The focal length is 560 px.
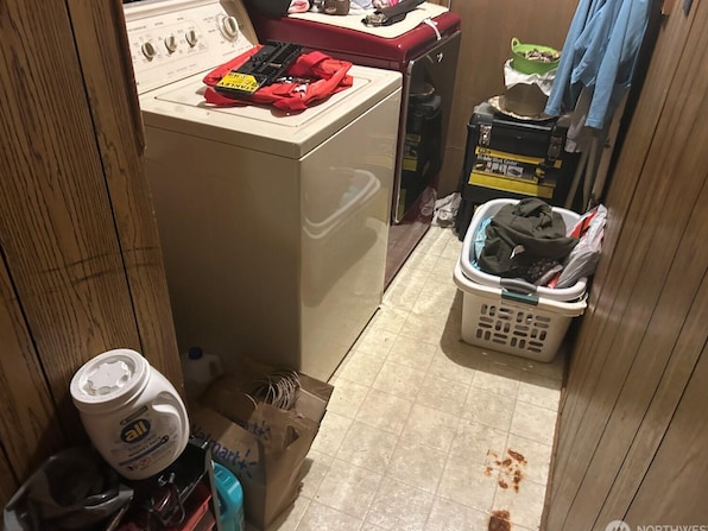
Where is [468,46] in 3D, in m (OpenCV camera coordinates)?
(0.54, -1.04, 2.68)

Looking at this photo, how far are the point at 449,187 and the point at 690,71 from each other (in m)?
1.99

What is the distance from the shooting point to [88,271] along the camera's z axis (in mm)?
873

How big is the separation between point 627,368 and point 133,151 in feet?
3.06

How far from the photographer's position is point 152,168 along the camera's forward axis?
153 cm

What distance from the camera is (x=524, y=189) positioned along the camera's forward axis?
252cm

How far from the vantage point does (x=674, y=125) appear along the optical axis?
44.4 inches

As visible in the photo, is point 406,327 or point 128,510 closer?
point 128,510

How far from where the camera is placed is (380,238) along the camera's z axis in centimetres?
206

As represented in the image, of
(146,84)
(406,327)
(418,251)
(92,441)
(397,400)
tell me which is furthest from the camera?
(418,251)

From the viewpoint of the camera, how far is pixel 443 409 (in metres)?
1.88

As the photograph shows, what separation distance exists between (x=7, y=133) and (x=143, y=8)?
3.43 feet

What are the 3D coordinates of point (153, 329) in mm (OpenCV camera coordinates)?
(-376, 121, 1056)

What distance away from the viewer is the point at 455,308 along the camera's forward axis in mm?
2358

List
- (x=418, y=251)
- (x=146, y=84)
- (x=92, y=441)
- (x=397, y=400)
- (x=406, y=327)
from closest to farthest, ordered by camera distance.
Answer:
(x=92, y=441) < (x=146, y=84) < (x=397, y=400) < (x=406, y=327) < (x=418, y=251)

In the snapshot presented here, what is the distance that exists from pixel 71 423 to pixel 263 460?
0.55 metres

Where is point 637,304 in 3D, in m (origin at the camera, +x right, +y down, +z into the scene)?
(0.52, 0.07, 1.05)

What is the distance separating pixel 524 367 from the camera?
2.08m

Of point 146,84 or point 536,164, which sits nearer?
point 146,84

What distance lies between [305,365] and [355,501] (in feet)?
1.36

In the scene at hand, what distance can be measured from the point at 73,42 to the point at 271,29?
55.2 inches

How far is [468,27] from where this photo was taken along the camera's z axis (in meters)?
2.64

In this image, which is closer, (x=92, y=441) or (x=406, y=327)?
(x=92, y=441)
